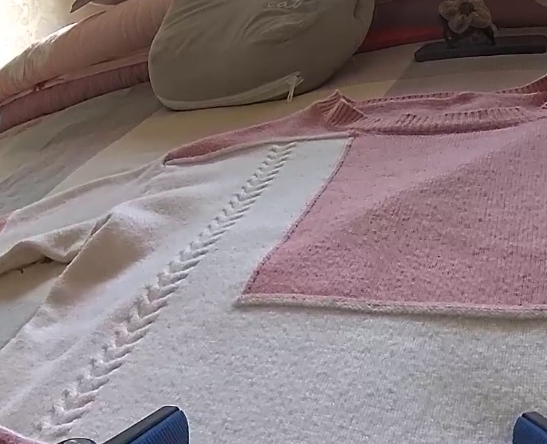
Q: What distance is the spot at pixel (456, 274) from the camera at, in mm? Answer in a sentence.
A: The camera is separated from the spot at pixel (456, 274) by 210 mm.
Q: Please compare the spot at pixel (316, 438) and the spot at pixel (460, 17) and say which is nearer to the camera. Answer in a sentence.
A: Comparing the spot at pixel (316, 438) with the spot at pixel (460, 17), the nearer to the camera is the spot at pixel (316, 438).
Q: From this vantage point, how far off is the spot at pixel (67, 331), in mm? Answer in a sentence.
A: The camera sees the spot at pixel (67, 331) at a depth of 267 mm.
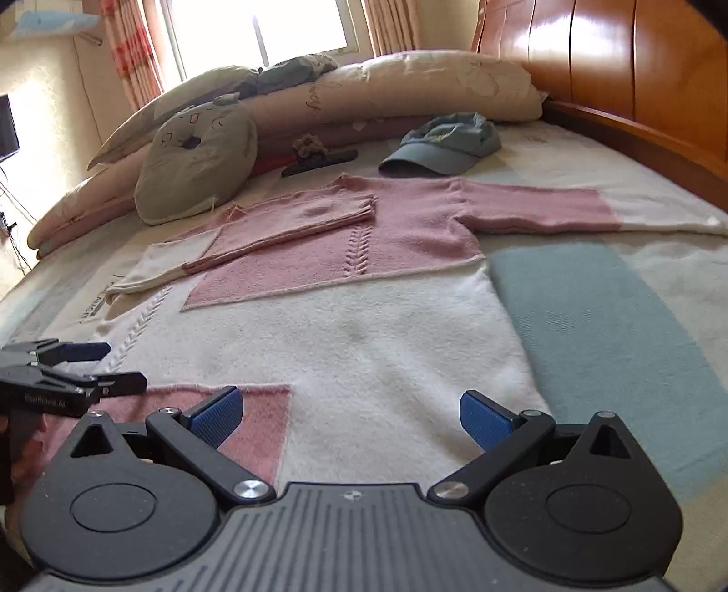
Q: What distance is the spot at pixel (63, 283) from the camera at, in mm? Answer in a sentence.
A: The camera is separated from the spot at pixel (63, 283) by 563 mm.
Q: Please compare the spot at pixel (492, 416) and the spot at pixel (382, 255) and say which is nearer to the camera. Answer in a sentence.
A: Comparing the spot at pixel (492, 416) with the spot at pixel (382, 255), the nearer to the camera is the spot at pixel (492, 416).
Q: From this vantage point, how far off is the spot at pixel (529, 275), in mm? Answer in a sentence.
A: The camera sees the spot at pixel (529, 275) at a depth of 240 mm.
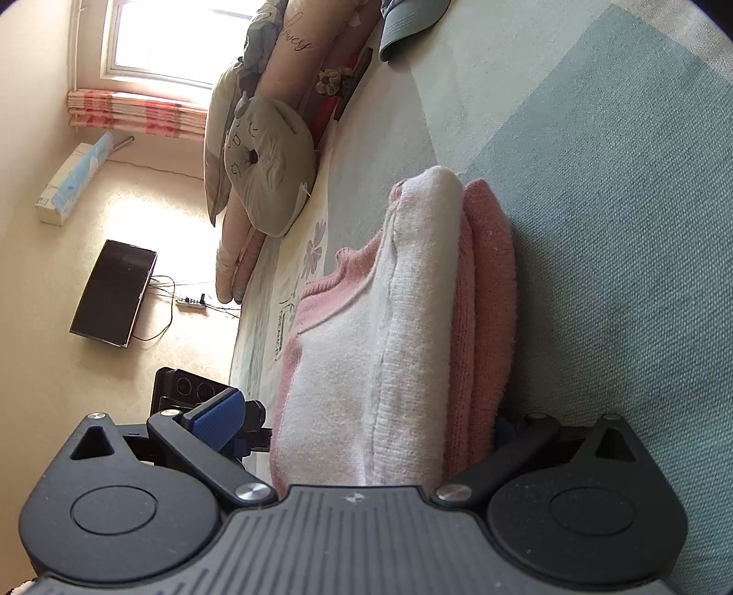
Q: What distance is the spot at pixel (448, 273) from the camera at, in mm? Answer in a sentence.
A: The camera is separated from the spot at pixel (448, 273) by 110 mm.
Q: Please compare the spot at pixel (230, 478) and the spot at pixel (540, 380) and say which is nearer to the camera. Answer in a sentence.
A: Comparing the spot at pixel (230, 478) with the spot at pixel (540, 380), the nearer to the camera is the spot at pixel (230, 478).
Q: From this vantage point, how far off is the spot at pixel (635, 238), in mm? Answer in a sentence.
A: The camera sees the spot at pixel (635, 238) at a depth of 89 mm.
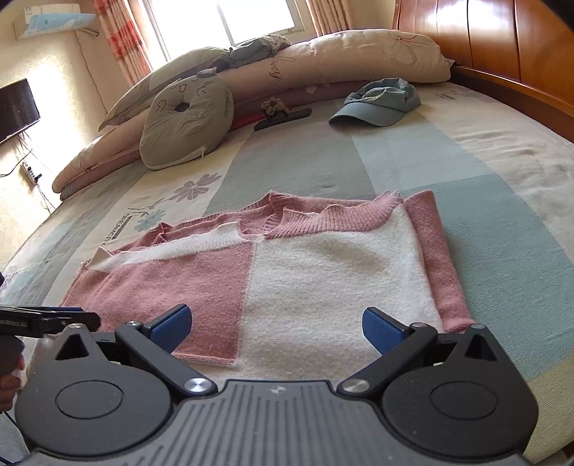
Q: What distance is the spot at pixel (299, 148) from the camera at, in mm? Answer in a sentence.
A: The camera is separated from the spot at pixel (299, 148) by 477 mm.
Q: Please compare the spot at pixel (259, 170) and the spot at pixel (94, 391) and say which is nearer to the camera. Answer in a sentence.
A: Comparing the spot at pixel (259, 170) with the spot at pixel (94, 391), the nearer to the camera is the spot at pixel (94, 391).
Q: From this vantage point, how far off is the spot at pixel (132, 172), in mm? Answer in a sentence.
A: The camera sees the spot at pixel (132, 172) at a depth of 835 mm.
